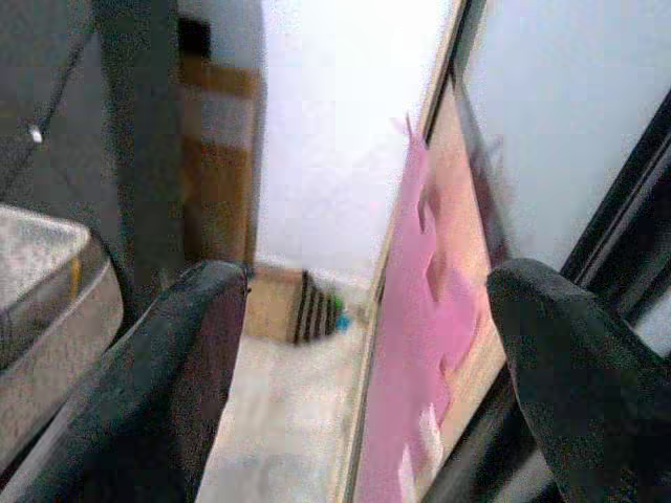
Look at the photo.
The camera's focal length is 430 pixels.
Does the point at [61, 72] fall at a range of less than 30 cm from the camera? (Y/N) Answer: N
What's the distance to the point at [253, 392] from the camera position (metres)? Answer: Maybe 0.990 m.
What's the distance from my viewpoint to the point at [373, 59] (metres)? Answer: About 0.921 m.
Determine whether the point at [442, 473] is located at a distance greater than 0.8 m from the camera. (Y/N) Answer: N
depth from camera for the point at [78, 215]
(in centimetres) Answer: Around 73.9 cm.
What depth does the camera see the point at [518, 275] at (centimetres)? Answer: Depth: 9.1 cm.
